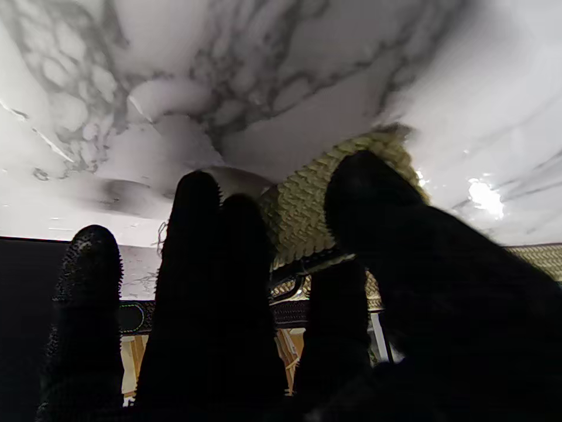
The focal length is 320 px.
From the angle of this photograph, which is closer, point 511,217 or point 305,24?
point 305,24

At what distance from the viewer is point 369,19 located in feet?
0.236

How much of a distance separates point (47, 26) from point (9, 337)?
13.8 cm

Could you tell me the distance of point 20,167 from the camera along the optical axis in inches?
3.68

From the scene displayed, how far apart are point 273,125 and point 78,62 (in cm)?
5.4

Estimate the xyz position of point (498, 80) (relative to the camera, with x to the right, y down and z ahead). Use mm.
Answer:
(60, -37, 98)

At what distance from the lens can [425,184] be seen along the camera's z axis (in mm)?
159

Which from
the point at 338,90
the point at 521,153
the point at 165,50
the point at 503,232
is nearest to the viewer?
the point at 165,50

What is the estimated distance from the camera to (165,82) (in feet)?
0.248

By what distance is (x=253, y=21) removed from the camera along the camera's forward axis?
67 millimetres

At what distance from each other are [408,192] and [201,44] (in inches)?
2.40

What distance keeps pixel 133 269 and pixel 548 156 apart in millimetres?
236

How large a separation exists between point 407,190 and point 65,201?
0.122 metres

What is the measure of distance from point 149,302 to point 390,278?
0.321 m

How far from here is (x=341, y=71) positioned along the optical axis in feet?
0.276

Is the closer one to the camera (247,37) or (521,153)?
(247,37)

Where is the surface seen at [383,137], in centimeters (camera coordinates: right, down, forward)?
(3.4, -2.5, 11.6)

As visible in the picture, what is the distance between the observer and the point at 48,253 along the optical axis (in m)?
0.146

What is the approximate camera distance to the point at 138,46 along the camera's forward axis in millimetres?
65

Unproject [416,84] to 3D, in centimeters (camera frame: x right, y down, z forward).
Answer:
(3.7, -3.5, 9.4)

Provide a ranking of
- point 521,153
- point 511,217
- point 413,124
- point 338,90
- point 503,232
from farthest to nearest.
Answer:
point 503,232 > point 511,217 > point 521,153 > point 413,124 > point 338,90

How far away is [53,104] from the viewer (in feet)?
0.244

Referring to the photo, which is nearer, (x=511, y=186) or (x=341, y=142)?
(x=341, y=142)
